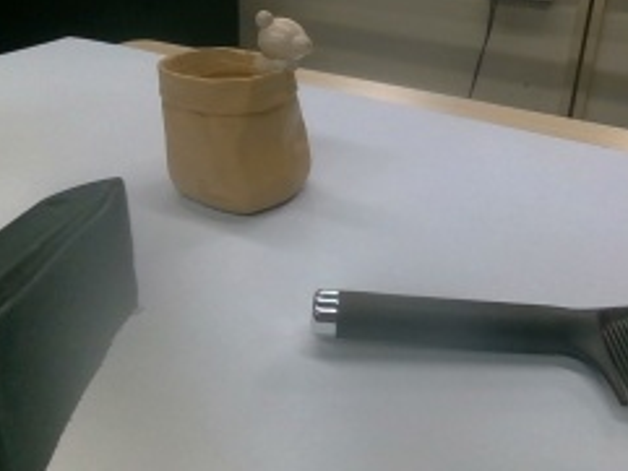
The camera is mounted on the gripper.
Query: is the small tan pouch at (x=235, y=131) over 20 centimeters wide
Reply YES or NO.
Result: NO
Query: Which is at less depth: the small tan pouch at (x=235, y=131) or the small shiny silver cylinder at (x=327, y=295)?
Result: The small shiny silver cylinder
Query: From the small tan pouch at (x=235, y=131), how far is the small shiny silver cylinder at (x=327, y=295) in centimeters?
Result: 11.0 centimeters
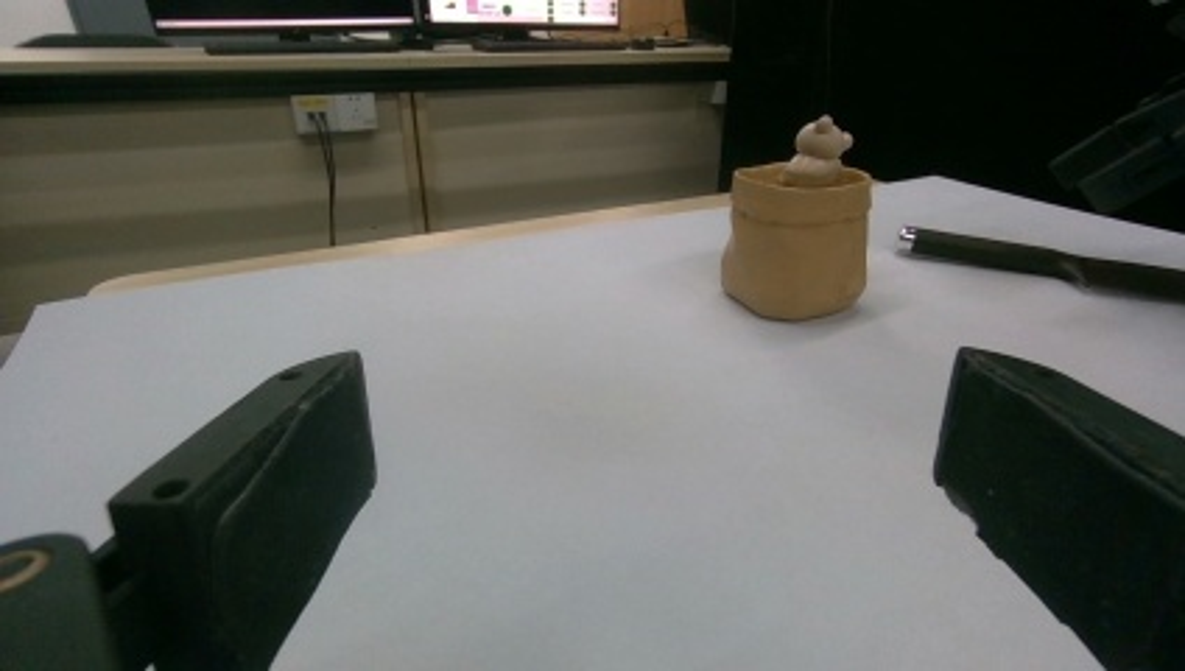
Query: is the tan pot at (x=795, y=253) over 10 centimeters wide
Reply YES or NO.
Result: NO
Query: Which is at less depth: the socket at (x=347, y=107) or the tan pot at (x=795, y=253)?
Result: The tan pot
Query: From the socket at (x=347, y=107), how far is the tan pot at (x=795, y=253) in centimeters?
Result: 127.9 centimeters
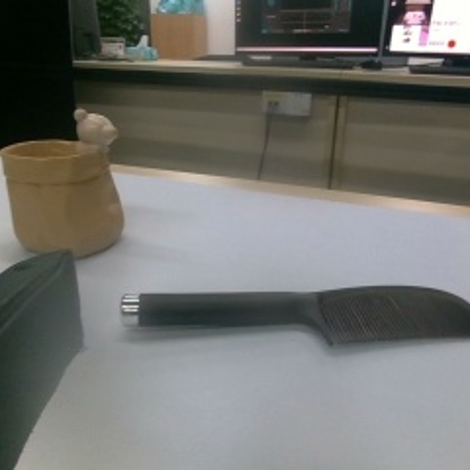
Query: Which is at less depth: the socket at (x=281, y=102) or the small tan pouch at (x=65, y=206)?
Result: The small tan pouch
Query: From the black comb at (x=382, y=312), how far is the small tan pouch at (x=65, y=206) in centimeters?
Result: 22.8 centimeters
